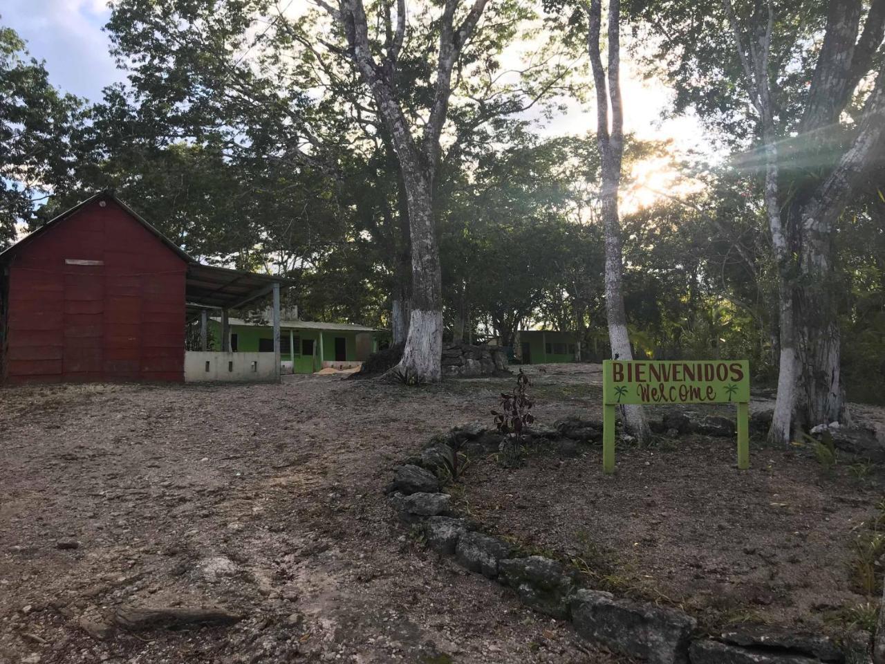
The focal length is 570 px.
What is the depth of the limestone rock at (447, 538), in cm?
410.5
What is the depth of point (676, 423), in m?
6.965
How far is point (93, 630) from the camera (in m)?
3.047
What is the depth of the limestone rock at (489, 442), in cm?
650.0
